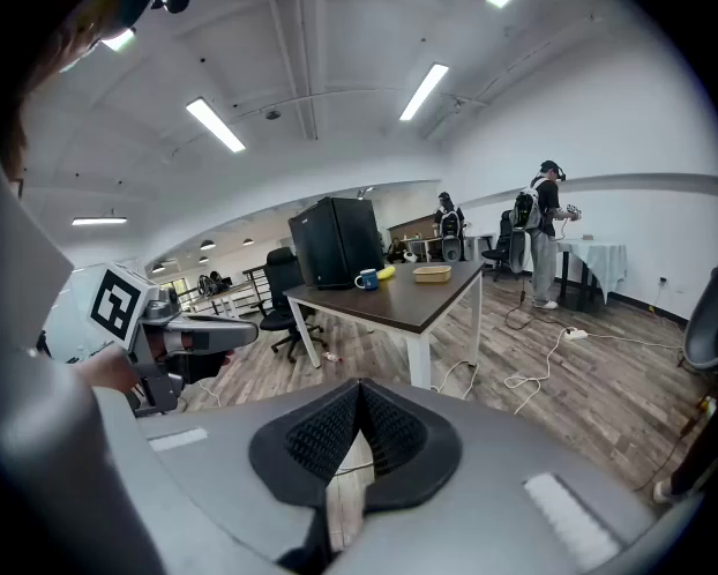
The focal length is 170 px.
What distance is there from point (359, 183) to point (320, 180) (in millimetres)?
824

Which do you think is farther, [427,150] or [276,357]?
[427,150]

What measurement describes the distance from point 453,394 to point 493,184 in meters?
3.59

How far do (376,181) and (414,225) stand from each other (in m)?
2.71

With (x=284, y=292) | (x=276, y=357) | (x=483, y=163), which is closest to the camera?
(x=284, y=292)

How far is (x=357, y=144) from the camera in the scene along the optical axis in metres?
3.12

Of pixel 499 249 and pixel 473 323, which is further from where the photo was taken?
pixel 499 249

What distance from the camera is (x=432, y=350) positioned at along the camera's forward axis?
58.60 inches

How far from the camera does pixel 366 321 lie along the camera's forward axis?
2.078ft

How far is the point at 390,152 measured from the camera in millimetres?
3311

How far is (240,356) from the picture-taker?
2.04 m

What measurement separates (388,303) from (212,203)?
417.4 centimetres

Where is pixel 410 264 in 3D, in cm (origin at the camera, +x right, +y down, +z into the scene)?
(39.1, -17.2, 129.1)

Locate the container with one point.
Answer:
[432,271]

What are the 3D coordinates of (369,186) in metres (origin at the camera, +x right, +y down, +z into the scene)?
(0.236, -2.215, 3.503)

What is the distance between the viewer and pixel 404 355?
154.2cm

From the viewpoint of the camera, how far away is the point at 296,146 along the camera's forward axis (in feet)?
9.37

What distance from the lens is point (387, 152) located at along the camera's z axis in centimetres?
329.8
